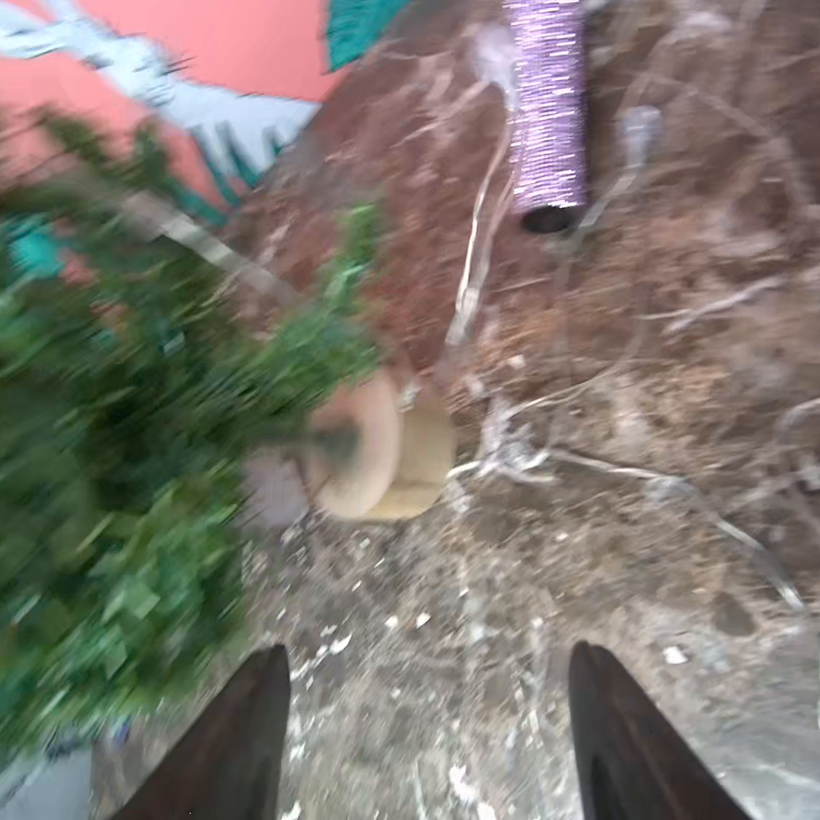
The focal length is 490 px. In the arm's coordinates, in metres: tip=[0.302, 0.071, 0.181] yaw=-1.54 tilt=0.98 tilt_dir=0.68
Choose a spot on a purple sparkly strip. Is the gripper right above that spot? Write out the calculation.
Purple sparkly strip: pixel (561, 42)
Where the gripper would land: (683, 598)
Offset right in the picture: about -0.016 m
Offset up in the picture: about 0.265 m
Picture right, in the arm's axes = (cos(yaw), sin(yaw)) = (cos(-1.54), sin(-1.54)) = (0.031, -1.000)
Picture up, in the arm's axes = (-sin(yaw), cos(yaw)) = (1.000, 0.031)
Move = offset right * picture right + offset up * picture up = -0.016 * (0.031, -1.000) + 0.265 * (1.000, 0.031) = (0.265, 0.024) m
Target = tip + move = (0.302, 0.071) + (0.265, 0.024) = (0.567, 0.095) m
Length of the move = sqrt(0.265^2 + 0.024^2) = 0.266 m
Lined up (within 0.02 m)? 0.266 >= 0.02, so no
